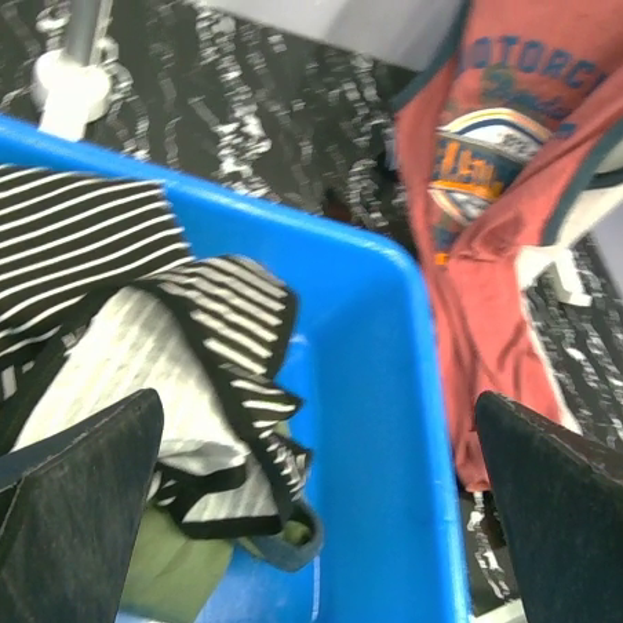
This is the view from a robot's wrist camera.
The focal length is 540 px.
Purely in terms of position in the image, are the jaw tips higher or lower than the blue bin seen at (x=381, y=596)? The jaw tips are higher in the image.
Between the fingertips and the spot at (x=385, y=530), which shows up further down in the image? The spot at (x=385, y=530) is further down in the image.
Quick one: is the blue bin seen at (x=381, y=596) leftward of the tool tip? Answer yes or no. no
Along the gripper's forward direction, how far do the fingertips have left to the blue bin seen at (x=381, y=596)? Something like 0.6 in.
